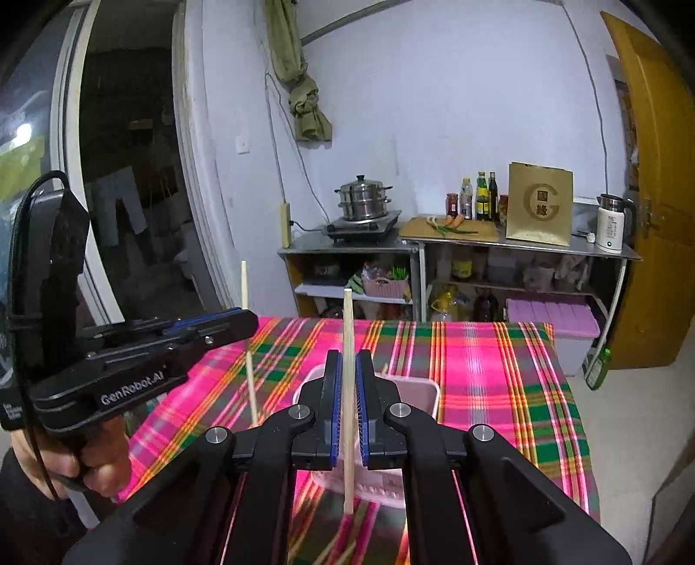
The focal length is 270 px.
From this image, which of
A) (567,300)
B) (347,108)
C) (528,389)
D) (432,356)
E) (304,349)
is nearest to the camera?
(528,389)

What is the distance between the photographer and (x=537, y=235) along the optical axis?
0.865 metres

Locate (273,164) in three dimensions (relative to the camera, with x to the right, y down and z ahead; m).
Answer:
(-0.385, -0.670, 1.266)

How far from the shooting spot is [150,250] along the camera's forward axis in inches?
89.47

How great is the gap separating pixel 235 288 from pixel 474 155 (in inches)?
56.14

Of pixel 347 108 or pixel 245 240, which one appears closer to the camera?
pixel 245 240

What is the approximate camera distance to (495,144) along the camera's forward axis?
1094mm

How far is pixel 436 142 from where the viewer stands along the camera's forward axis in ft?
4.060

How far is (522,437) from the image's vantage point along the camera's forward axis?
27.9 centimetres

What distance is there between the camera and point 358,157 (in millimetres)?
1465

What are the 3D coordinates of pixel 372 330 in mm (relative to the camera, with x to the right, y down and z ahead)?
(59, 87, 593)

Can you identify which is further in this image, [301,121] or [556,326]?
[301,121]

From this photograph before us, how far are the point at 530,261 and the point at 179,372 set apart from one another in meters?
1.573

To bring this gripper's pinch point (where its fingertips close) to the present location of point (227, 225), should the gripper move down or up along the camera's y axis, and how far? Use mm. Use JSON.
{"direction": "up", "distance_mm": 339}

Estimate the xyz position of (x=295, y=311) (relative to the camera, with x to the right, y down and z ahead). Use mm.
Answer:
(-308, 122, 1605)

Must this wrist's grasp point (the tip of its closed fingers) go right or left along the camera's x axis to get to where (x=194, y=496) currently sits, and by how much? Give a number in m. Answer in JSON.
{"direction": "left", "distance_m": 0.036}

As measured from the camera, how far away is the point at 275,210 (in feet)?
4.361

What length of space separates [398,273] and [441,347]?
75.5cm

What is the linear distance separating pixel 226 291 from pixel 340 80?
1.401m

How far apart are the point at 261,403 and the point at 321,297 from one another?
123.4 centimetres

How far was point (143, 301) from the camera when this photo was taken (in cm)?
225.8

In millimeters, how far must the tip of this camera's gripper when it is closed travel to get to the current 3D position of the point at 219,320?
81

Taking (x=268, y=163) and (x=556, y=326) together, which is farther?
(x=268, y=163)

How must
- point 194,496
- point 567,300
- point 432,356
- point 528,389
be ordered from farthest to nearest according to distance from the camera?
1. point 567,300
2. point 432,356
3. point 528,389
4. point 194,496

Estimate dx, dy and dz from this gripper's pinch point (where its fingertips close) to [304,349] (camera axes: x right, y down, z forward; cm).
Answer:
(-9.1, 8.8, 43.8)

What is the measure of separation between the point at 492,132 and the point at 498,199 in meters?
0.374

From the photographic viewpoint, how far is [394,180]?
4.742 ft
